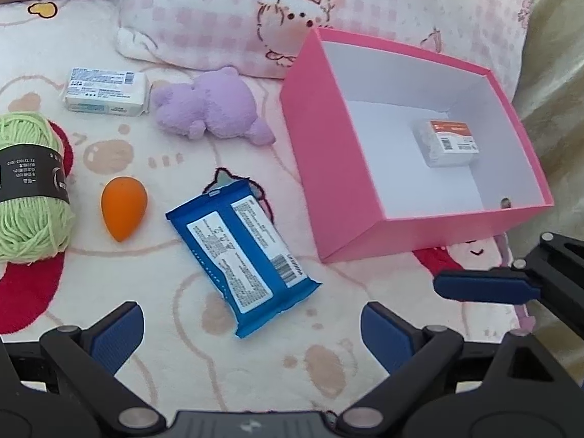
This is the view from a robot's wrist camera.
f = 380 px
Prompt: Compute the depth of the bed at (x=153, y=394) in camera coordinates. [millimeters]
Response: About 270 mm from the camera.

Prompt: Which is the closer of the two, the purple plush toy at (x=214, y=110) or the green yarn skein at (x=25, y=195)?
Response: The green yarn skein is in front.

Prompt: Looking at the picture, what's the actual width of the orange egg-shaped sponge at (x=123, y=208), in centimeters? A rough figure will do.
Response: Probably around 4 cm.

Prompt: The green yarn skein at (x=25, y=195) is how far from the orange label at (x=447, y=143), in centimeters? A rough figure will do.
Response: They're about 47 cm apart.

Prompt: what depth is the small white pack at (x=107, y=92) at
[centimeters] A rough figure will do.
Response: It's 35 cm away.

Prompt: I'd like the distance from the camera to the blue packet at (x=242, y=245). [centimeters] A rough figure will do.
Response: 33 cm.

